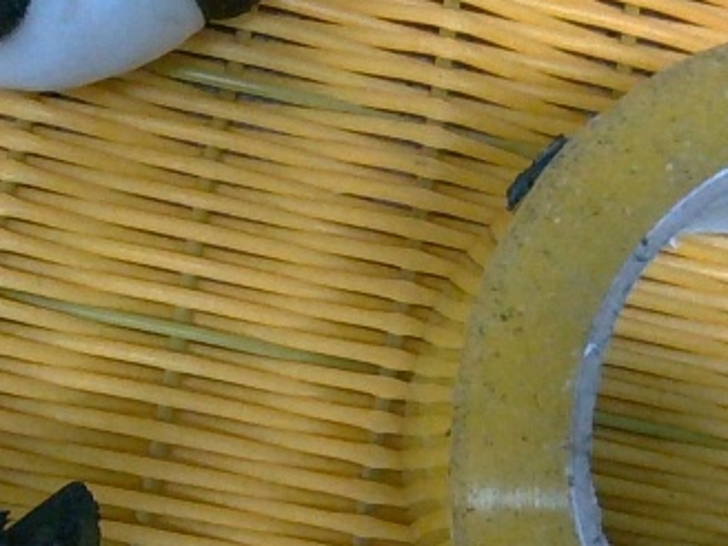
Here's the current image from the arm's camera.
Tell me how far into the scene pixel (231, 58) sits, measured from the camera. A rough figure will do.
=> 16 cm
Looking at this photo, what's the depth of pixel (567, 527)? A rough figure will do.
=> 10 cm
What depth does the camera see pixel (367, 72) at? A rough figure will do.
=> 16 cm
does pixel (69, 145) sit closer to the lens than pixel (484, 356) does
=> nope
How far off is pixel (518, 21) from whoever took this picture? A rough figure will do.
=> 16 cm
